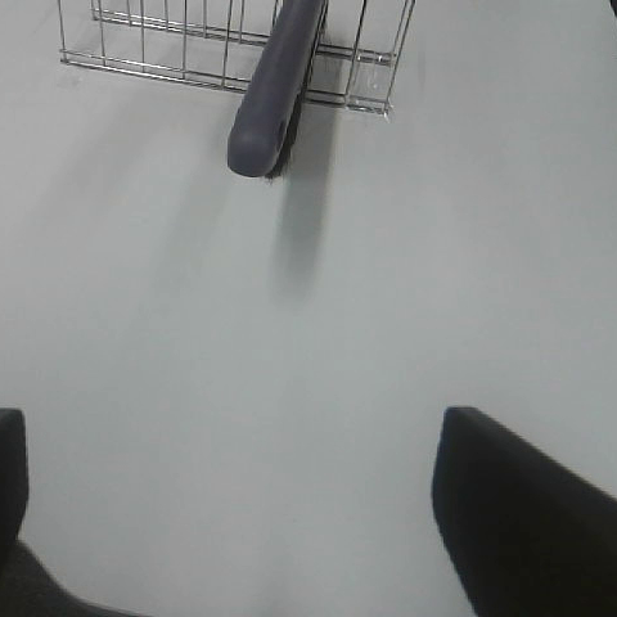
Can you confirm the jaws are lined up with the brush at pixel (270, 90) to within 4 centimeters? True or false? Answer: False.
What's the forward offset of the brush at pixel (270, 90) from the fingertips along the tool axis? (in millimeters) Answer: 277
